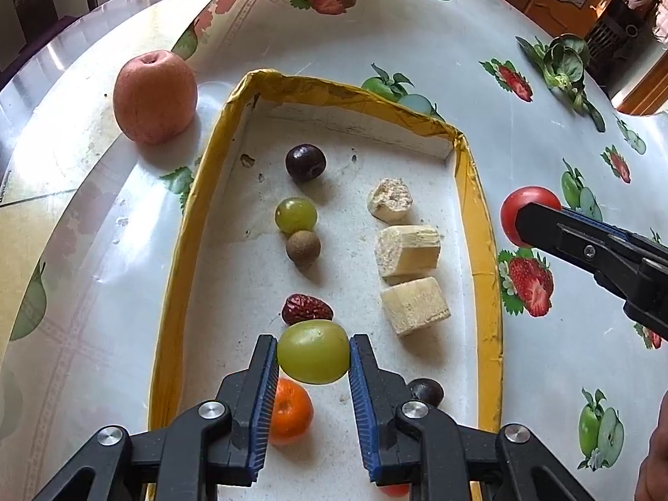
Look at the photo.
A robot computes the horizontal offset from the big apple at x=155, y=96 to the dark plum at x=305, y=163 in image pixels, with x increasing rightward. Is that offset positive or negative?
positive
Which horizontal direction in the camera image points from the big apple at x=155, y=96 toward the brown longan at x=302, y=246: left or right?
right
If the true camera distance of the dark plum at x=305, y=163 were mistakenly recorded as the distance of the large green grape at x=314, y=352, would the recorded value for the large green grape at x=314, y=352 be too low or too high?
too high
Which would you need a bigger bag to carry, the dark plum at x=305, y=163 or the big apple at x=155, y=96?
the big apple
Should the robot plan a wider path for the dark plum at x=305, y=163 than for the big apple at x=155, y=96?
no
